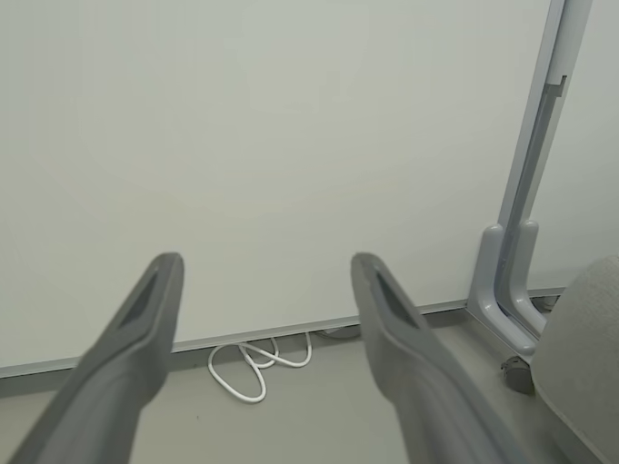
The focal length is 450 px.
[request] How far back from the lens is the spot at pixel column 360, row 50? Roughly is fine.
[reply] It's roughly 63 centimeters from the lens.
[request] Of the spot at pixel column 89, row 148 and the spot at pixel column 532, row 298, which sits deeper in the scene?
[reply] The spot at pixel column 532, row 298 is the farther one.
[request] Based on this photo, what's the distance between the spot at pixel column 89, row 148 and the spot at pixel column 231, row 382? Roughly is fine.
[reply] The distance is about 46 centimeters.
